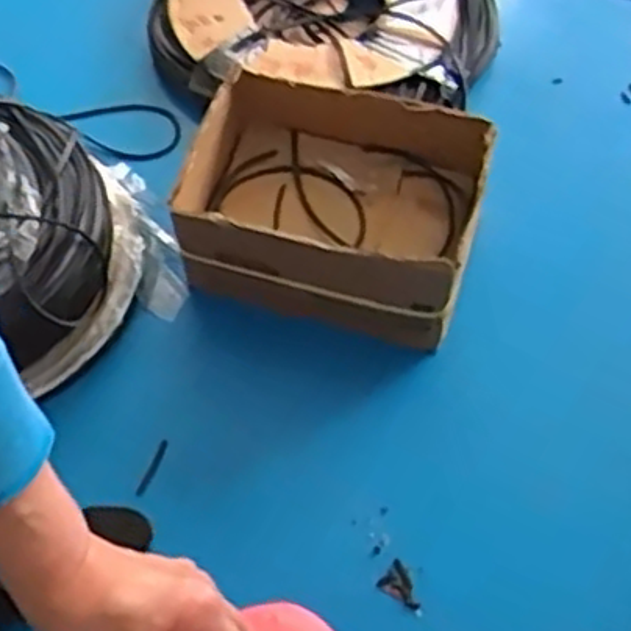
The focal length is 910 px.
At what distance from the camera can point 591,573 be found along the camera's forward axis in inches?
43.39

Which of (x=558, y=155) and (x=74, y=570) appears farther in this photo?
(x=558, y=155)

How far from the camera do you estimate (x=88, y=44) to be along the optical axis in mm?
1686

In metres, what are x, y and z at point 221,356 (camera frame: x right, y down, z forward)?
(-0.128, 0.056, 1.254)

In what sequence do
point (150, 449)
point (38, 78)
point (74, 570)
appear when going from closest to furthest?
point (74, 570) < point (150, 449) < point (38, 78)

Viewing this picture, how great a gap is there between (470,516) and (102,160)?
74.3 cm

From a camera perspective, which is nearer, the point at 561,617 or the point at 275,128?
the point at 561,617

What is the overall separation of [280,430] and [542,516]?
0.354 m

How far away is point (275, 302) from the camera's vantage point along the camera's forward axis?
1.230 metres

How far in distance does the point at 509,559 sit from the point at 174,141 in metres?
0.808

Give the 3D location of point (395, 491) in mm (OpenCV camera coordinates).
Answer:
(102, 222, 1157)

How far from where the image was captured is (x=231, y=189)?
128.8 centimetres

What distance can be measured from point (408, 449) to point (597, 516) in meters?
0.256

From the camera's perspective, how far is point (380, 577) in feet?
3.596

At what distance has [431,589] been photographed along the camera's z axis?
3.564ft

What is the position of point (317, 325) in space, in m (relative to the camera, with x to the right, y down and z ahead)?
(0.004, 0.014, 1.317)

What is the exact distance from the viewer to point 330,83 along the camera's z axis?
127.7 cm

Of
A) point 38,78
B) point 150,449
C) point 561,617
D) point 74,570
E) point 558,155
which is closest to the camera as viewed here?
point 74,570

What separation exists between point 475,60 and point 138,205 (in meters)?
0.588

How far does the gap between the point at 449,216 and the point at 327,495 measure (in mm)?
428

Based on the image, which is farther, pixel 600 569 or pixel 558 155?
pixel 558 155

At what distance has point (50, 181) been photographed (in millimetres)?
1192

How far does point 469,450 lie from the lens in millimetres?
1225
